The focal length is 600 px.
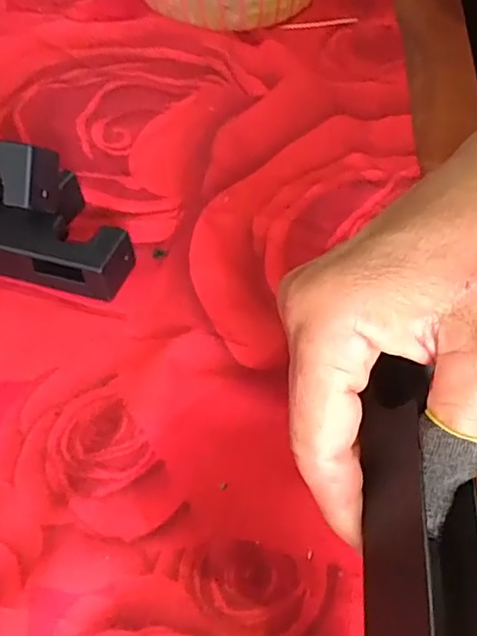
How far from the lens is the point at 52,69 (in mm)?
450

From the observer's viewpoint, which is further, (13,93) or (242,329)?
(13,93)

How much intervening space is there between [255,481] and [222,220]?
0.15 metres

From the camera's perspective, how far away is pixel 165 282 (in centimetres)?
30.8

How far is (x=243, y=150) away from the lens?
14.74 inches

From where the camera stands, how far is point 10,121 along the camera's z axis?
40.7 centimetres

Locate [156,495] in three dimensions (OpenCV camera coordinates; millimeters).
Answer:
(-32, 72, 242)

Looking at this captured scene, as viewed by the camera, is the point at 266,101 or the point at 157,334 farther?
the point at 266,101

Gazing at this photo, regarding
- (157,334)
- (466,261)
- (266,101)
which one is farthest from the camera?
(266,101)

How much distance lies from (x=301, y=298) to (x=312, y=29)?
1.247 ft

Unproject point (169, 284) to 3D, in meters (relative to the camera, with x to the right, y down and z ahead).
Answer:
(-0.032, -0.015, 0.305)

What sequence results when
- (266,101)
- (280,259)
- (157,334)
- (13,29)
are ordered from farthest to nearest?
(13,29), (266,101), (280,259), (157,334)

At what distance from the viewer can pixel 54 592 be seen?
21.3 cm

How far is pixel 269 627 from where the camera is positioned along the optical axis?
0.674ft

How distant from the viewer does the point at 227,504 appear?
0.24 metres

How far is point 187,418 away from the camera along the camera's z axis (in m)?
0.26

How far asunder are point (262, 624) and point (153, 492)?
0.07 m

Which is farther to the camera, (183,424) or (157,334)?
(157,334)

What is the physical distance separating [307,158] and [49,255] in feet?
0.54

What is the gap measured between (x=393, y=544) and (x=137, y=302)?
0.18m

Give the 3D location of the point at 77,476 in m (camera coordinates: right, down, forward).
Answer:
(-0.062, 0.063, 0.242)

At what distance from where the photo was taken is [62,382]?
0.921ft

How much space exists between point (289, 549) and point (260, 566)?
13mm
